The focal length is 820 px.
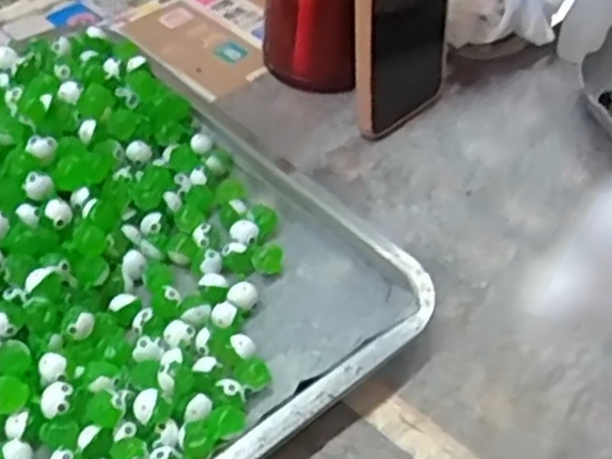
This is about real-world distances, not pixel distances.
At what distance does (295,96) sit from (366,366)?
0.225m

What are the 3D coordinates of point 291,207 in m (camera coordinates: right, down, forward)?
(-0.008, -0.011, 0.446)

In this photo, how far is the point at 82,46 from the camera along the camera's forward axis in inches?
19.42

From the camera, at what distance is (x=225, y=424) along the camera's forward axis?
34.8cm

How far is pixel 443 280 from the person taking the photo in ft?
1.415

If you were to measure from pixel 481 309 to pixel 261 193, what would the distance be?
133 millimetres

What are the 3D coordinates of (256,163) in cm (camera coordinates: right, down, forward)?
(-2.8, -3.6, 46.2)

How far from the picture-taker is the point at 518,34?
0.555 meters

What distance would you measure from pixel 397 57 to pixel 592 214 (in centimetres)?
44.0

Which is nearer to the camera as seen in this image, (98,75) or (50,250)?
(50,250)

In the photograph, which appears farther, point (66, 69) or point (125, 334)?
point (66, 69)

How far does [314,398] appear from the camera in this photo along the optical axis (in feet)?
1.147

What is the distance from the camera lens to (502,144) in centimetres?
51.9

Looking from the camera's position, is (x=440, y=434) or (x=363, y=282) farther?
(x=363, y=282)

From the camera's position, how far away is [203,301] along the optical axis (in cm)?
39.8

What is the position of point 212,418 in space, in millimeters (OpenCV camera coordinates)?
(-41, 82, 347)

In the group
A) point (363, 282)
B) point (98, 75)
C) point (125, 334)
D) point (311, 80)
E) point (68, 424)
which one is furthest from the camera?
point (311, 80)

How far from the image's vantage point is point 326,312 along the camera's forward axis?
410 millimetres

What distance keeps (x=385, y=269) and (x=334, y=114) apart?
0.143 metres

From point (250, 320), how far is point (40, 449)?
115 millimetres

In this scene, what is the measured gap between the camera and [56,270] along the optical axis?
37.4 cm

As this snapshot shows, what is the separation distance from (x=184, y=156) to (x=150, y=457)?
0.599 feet

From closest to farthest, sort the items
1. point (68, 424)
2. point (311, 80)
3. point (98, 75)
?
point (68, 424) < point (98, 75) < point (311, 80)
